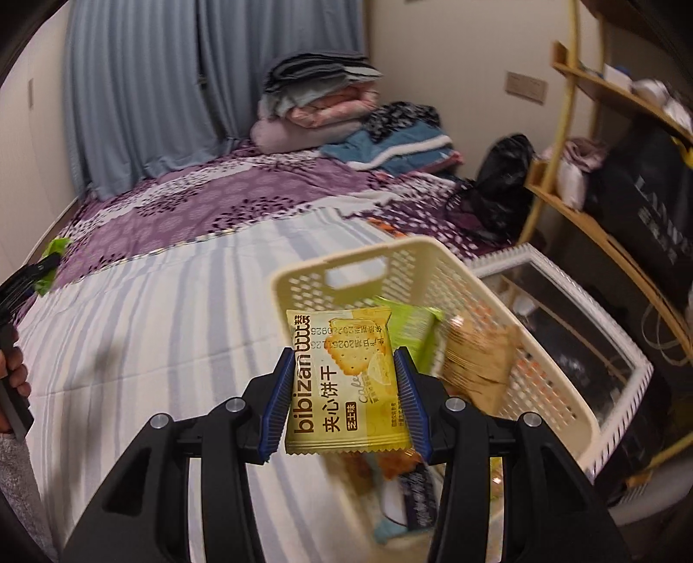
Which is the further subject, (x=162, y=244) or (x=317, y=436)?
(x=162, y=244)

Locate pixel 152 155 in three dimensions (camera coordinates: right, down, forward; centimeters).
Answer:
(-109.0, -73.6, 107.6)

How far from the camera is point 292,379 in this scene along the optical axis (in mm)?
101

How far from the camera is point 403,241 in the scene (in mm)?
288

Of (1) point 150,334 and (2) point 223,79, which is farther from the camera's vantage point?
(2) point 223,79

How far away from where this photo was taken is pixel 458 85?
32.05 inches

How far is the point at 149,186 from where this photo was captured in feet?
3.417

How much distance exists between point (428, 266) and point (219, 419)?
282 mm

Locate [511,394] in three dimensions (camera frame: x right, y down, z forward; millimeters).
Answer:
(160, 105, 205)

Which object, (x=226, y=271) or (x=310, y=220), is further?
(x=310, y=220)

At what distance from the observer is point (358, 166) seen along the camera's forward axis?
3.323 ft

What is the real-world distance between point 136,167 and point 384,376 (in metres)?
1.687

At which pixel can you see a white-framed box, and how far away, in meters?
[563,321], 0.345 meters

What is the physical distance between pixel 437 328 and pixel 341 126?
1.212m

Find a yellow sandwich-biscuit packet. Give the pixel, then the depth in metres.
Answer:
[342, 386], 0.104 metres

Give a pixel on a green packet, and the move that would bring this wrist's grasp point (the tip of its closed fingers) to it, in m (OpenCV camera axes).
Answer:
(412, 329), offset (0.057, 0.003, 0.099)

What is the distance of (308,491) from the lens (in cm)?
18.4

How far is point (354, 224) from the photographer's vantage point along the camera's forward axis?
0.582m

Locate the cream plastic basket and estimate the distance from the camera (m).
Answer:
[438,264], 0.292 m

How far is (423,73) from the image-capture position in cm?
94.8

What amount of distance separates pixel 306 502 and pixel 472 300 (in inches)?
9.83

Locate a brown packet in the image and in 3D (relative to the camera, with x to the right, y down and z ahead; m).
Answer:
(477, 364), at (0.111, 0.067, 0.199)
